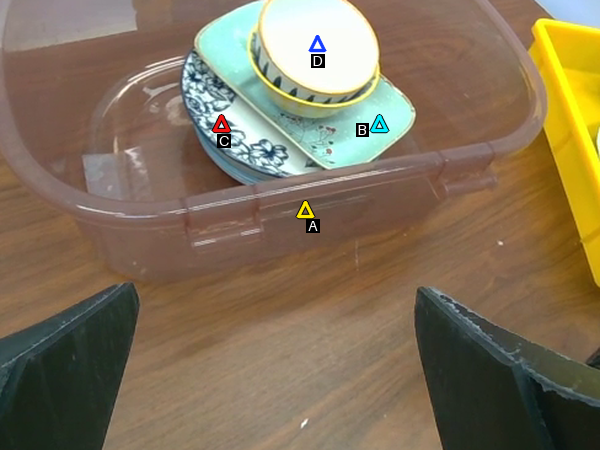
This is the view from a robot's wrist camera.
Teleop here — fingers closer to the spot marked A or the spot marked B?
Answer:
the spot marked A
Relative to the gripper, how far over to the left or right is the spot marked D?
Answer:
1 inch to the right
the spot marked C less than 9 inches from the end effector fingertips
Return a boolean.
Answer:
false
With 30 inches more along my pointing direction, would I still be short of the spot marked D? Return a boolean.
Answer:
false
